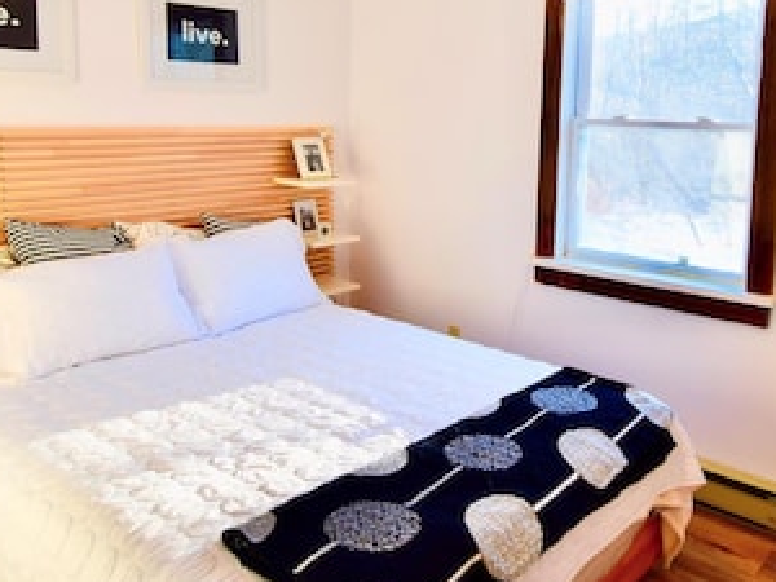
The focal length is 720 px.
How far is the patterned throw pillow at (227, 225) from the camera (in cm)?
316.8
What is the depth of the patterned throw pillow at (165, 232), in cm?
290.5
